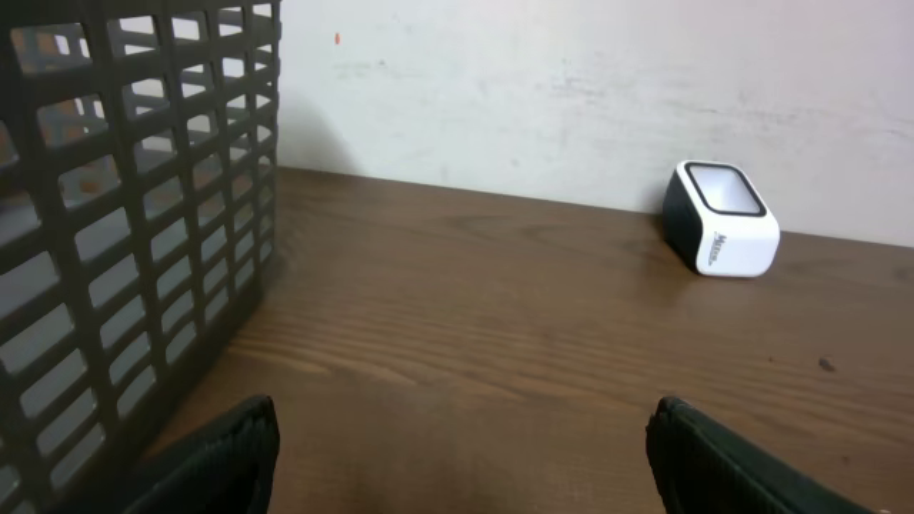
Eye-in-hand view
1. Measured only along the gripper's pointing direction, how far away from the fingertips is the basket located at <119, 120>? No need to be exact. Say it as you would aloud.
eleven centimetres
